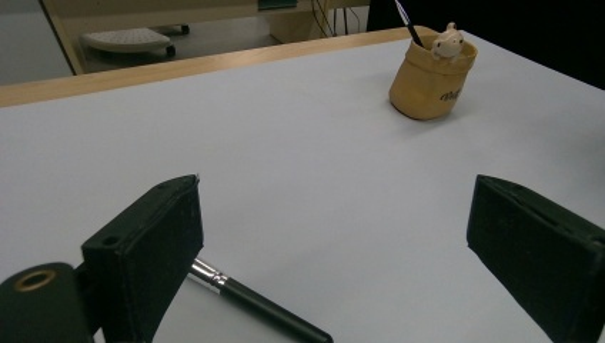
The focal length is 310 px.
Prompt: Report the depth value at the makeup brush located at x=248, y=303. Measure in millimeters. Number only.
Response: 190

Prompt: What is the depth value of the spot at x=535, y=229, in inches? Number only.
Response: 2.8

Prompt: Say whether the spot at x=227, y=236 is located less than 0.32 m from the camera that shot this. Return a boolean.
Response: true

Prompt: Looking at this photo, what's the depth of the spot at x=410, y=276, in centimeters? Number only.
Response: 21.9

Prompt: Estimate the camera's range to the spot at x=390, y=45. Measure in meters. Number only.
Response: 0.543

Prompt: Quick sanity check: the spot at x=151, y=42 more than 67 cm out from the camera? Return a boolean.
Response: true

